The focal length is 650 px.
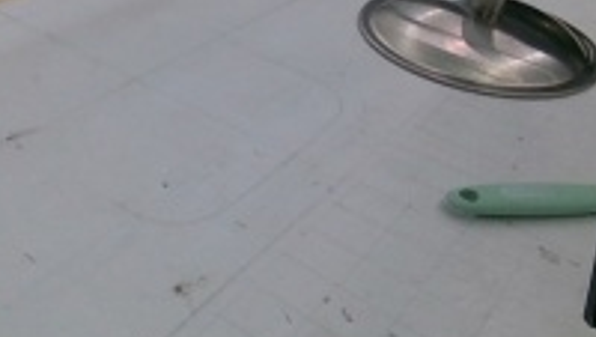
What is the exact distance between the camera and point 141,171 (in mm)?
281

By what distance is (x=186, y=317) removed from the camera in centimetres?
22.1

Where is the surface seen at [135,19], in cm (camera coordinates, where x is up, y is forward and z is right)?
(9.6, 40.4, -10.4)

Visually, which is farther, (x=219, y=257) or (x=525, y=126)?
(x=525, y=126)

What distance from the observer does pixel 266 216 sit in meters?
0.269

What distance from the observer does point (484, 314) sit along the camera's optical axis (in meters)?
0.244

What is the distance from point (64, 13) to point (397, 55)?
0.211 m

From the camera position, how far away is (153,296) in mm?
226

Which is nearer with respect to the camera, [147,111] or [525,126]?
[147,111]

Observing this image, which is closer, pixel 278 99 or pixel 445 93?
pixel 278 99

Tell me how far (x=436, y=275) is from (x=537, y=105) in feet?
0.531

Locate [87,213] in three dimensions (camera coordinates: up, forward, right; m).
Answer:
(-0.018, 0.255, -0.086)

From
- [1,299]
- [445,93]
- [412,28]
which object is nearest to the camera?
[1,299]

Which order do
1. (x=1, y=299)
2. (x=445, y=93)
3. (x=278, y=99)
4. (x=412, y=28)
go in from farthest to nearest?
(x=412, y=28) → (x=445, y=93) → (x=278, y=99) → (x=1, y=299)

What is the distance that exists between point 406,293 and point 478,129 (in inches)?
5.21

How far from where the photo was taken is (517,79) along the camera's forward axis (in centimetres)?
38.5

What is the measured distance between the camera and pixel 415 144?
0.328m

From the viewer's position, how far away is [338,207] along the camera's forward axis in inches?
11.03

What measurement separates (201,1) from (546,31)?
0.224 m

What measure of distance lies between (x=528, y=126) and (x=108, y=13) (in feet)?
0.854

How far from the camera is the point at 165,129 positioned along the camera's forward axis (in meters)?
0.309

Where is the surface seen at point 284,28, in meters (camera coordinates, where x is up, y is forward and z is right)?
(0.090, 0.418, -0.010)

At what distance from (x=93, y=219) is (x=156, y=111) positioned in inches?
3.33
